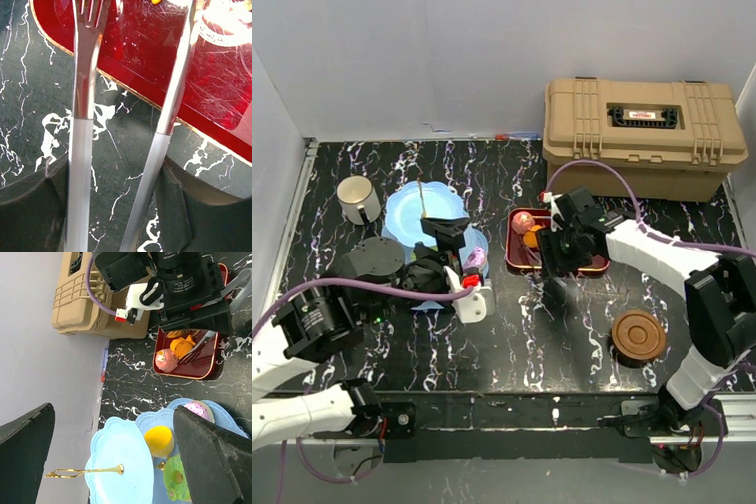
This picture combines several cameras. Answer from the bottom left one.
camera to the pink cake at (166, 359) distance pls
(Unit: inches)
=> I'd say 21.0 in.
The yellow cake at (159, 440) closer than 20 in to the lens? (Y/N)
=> Y
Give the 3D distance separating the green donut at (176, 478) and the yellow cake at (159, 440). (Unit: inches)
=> Close to 2.4 in.
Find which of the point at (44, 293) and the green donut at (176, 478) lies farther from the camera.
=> The point at (44, 293).
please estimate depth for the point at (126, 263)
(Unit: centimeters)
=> About 28.0 cm from the camera.
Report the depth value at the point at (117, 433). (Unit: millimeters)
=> It's 358 mm away.
